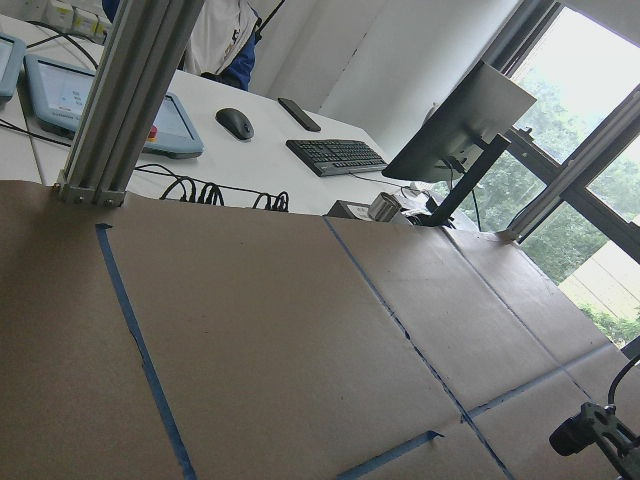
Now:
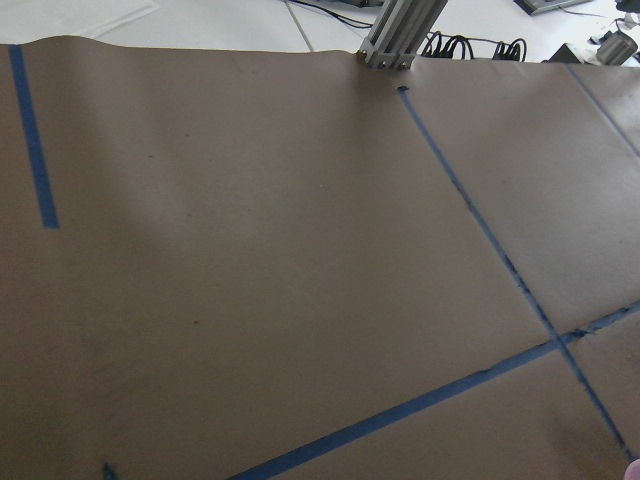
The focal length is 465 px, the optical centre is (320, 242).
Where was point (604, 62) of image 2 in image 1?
[374, 219]
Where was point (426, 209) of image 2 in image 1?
[75, 363]
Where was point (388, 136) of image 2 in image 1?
[57, 275]
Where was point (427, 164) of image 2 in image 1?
[102, 308]
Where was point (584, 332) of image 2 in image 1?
out of view
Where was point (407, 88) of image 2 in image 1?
[110, 226]
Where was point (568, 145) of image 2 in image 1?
[304, 291]
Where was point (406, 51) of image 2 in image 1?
[111, 188]
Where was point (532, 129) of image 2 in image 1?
[264, 274]
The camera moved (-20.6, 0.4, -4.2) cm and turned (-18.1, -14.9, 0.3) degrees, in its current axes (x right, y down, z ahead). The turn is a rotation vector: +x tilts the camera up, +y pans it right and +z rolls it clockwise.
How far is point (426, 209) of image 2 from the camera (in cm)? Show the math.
In image 1: (75, 363)
Lens distortion: small
Corrected for the turn = (75, 363) rotated by (18.1, 14.9, -0.3) degrees = (219, 209)
Disparity in x = 219 − 426 = -207 px
Pixels from centre = 219 − 320 = -101 px
Depth = (focal length × move right − pixels from centre × move ahead) / disparity = (465 × (-20.6) − (-101) × (-4.2)) / (-207) = (-9579 − 424.2) / (-207) = -10003.2 / (-207) = 48.3 cm
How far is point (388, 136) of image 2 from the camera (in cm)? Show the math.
In image 1: (57, 275)
Lens distortion: small
Corrected for the turn = (57, 275) rotated by (18.1, 14.9, -0.3) degrees = (195, 130)
Disparity in x = 195 − 388 = -193 px
Pixels from centre = 195 − 320 = -125 px
Depth = (focal length × move right − pixels from centre × move ahead) / disparity = (465 × (-20.6) − (-125) × (-4.2)) / (-193) = (-9579 − 525) / (-193) = -10104 / (-193) = 52.4 cm
